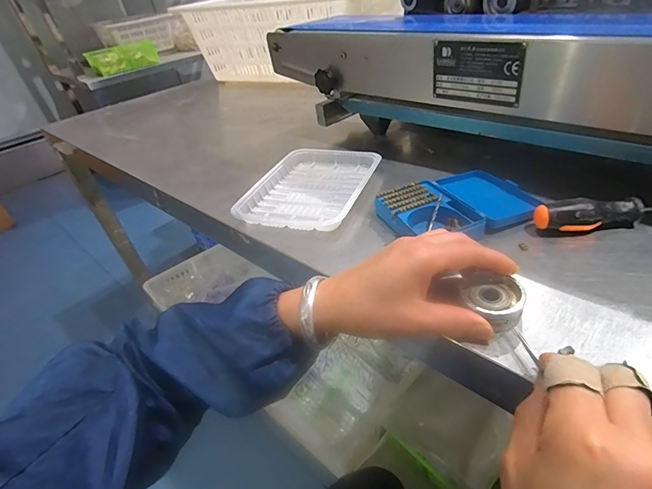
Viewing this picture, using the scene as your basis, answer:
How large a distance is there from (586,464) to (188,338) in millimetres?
284

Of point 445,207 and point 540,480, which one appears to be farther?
point 445,207

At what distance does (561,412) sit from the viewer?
0.542 ft

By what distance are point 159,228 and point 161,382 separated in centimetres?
175.6

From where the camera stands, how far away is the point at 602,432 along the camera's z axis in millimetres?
152

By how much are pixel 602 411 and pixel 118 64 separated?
2.81 m

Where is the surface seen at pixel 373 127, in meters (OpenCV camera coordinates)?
(0.079, -0.191, 0.614)

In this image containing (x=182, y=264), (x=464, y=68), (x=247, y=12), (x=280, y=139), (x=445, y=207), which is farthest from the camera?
(x=182, y=264)

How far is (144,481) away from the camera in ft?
1.14

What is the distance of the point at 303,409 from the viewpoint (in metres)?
0.85

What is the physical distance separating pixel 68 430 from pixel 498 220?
38.0cm

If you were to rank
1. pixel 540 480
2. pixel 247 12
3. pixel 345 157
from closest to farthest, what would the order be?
pixel 540 480 < pixel 345 157 < pixel 247 12

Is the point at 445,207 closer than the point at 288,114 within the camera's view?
Yes

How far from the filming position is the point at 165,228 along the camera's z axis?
195.2 centimetres

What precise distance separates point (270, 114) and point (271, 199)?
0.38 meters

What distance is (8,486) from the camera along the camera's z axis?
237 millimetres

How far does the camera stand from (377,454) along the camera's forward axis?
2.452 ft

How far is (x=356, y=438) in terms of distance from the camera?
0.72 m

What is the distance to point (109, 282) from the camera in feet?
5.72

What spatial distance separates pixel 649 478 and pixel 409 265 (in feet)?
0.52

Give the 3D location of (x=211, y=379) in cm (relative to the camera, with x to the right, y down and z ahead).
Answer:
(-8.9, 10.6, 30.8)

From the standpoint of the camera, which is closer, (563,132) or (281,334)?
(281,334)

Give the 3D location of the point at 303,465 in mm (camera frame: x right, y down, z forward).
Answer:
(-50, 521, 902)
